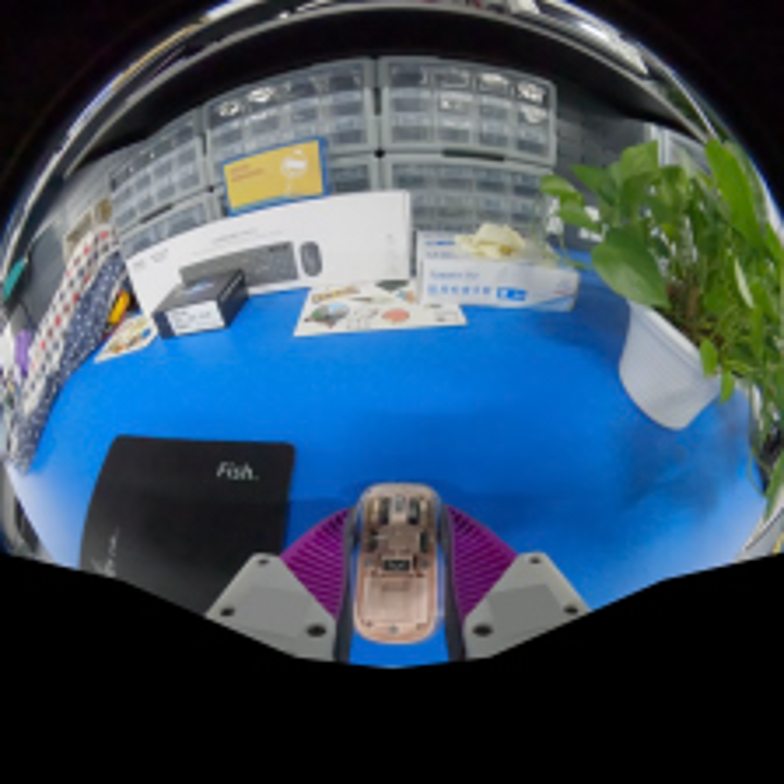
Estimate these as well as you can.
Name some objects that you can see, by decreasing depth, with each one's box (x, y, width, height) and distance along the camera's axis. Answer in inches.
1. clear plastic drawer cabinet: [382, 154, 168, 77], 16.0 in
2. sticker sheet: [294, 280, 172, 56], 15.6 in
3. white keyboard box: [126, 192, 287, 123], 15.5 in
4. clear plastic drawer cabinet: [119, 192, 101, 67], 15.1 in
5. clear plastic drawer cabinet: [217, 154, 165, 63], 14.8 in
6. small black box: [154, 270, 94, 70], 14.1 in
7. yellow box: [224, 140, 102, 74], 12.5 in
8. black mouse pad: [80, 438, 214, 174], 7.4 in

